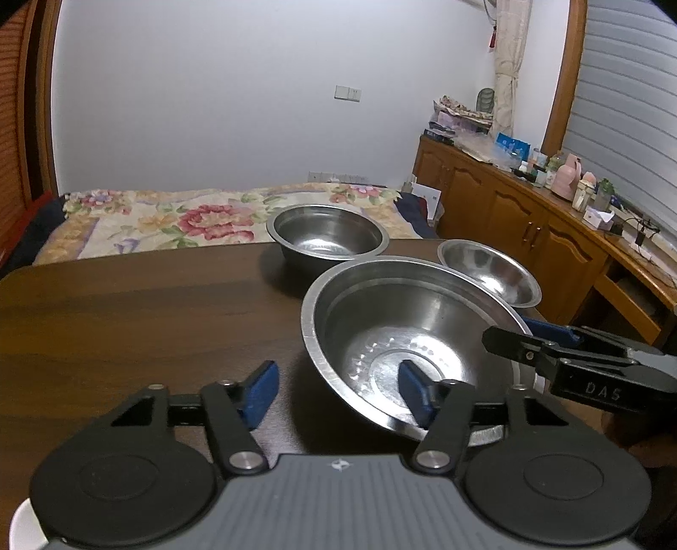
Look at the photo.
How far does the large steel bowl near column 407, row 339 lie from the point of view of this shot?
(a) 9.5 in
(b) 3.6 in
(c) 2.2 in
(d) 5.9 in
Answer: a
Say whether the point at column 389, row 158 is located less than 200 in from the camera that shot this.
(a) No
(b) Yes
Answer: b
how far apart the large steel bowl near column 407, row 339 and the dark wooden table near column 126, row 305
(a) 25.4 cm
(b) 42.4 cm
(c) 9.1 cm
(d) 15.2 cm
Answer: a
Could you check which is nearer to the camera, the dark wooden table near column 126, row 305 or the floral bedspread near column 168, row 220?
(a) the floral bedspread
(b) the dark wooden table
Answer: b
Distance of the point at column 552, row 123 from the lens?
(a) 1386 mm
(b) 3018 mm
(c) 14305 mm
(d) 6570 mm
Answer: a
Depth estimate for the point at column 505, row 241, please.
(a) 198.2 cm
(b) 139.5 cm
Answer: b
